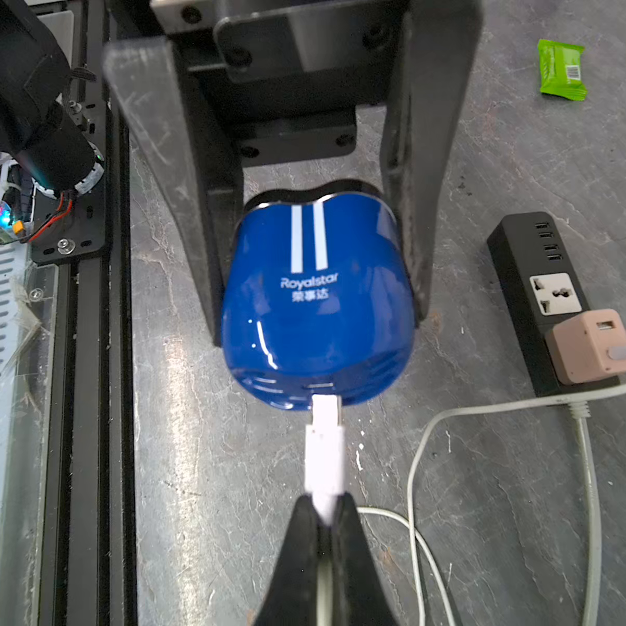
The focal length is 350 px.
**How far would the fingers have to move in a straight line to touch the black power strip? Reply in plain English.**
The gap is 28.3 cm.

